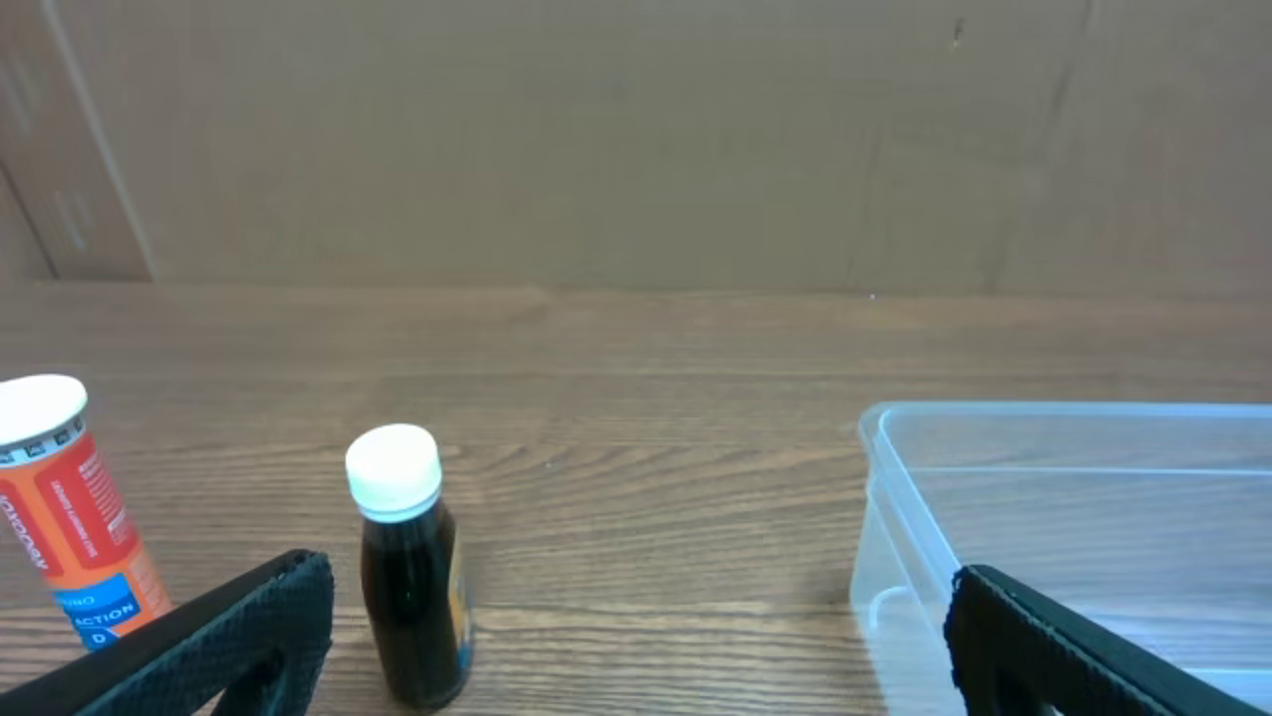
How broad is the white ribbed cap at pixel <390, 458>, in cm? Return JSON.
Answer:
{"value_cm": 2.9}
